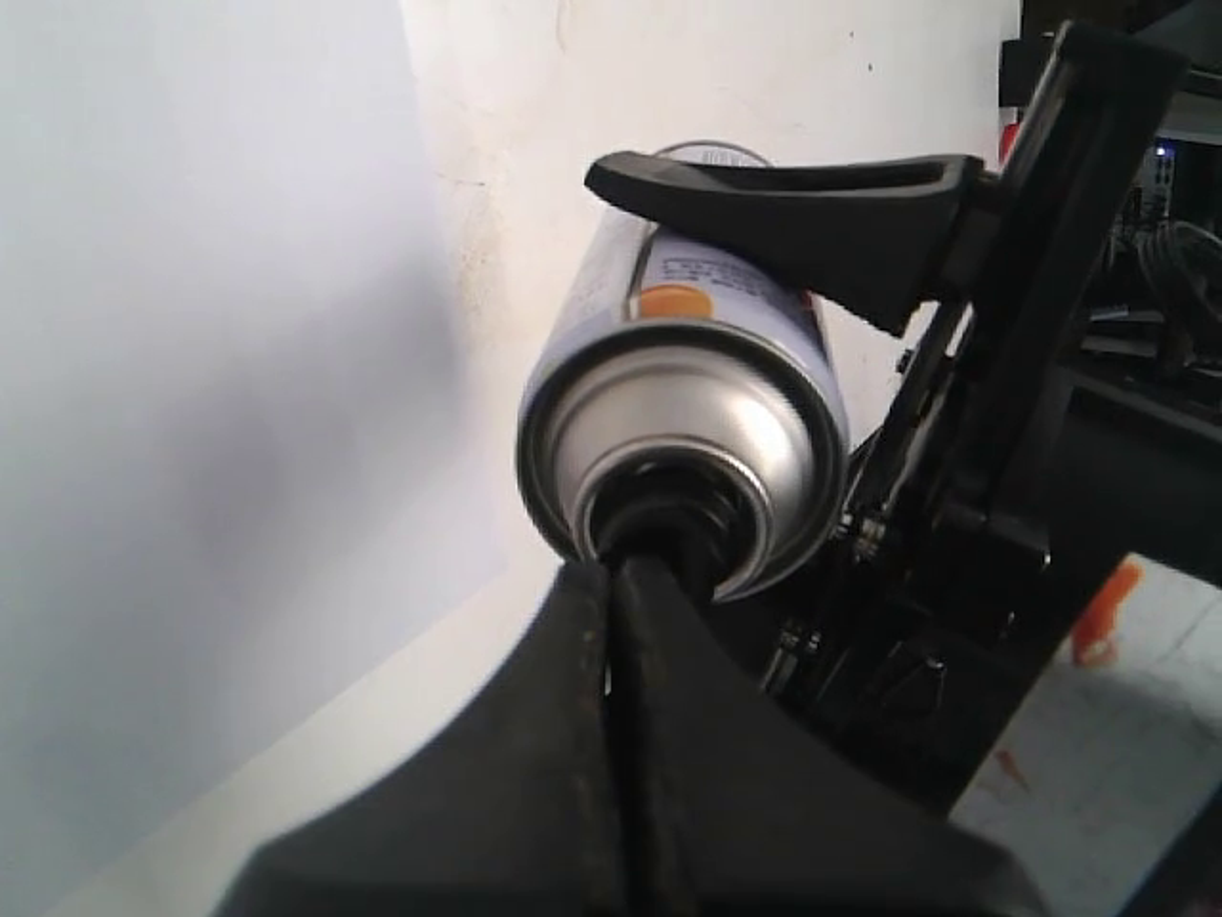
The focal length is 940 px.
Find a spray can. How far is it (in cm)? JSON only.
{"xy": [684, 425], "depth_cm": 15.6}
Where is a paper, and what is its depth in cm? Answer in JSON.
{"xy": [243, 507], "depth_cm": 25.1}
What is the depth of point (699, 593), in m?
0.144
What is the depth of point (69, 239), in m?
0.208
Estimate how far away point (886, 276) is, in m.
0.192
